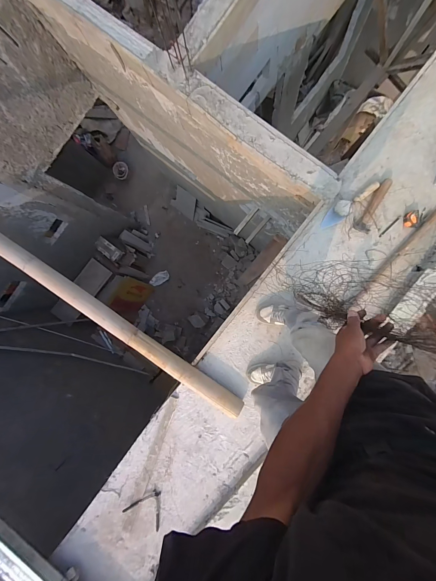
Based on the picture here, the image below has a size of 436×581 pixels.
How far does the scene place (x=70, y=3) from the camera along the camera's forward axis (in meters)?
1.373

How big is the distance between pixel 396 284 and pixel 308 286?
85.3 cm

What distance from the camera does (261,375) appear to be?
1300 mm

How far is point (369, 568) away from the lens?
174 mm

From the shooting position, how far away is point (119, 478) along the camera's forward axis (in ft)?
4.869

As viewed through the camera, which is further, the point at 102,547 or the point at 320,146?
the point at 320,146

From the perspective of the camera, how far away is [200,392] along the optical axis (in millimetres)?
1313

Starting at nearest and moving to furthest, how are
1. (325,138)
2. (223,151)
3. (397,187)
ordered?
(397,187)
(223,151)
(325,138)

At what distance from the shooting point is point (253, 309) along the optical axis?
4.417 feet

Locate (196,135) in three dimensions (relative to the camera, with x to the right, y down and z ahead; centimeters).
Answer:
(-14.7, -104.7, 178.9)

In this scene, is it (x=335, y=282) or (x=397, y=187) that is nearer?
(x=335, y=282)

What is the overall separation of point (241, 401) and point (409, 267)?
40.45 inches

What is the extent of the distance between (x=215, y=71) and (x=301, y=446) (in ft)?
6.291

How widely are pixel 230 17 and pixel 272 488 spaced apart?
1955 millimetres

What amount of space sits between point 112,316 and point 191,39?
1.433m

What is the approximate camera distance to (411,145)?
1.228 meters

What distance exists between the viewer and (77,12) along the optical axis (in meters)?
1.367

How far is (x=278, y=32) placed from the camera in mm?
1855

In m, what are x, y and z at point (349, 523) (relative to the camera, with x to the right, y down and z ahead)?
(0.111, 0.197, 0.224)

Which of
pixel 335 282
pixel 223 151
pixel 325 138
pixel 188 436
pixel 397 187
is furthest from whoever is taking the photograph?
pixel 325 138

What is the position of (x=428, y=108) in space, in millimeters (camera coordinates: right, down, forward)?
(961, -831, 1208)

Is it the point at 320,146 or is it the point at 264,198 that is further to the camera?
the point at 320,146

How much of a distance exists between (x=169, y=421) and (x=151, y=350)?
16.68 inches
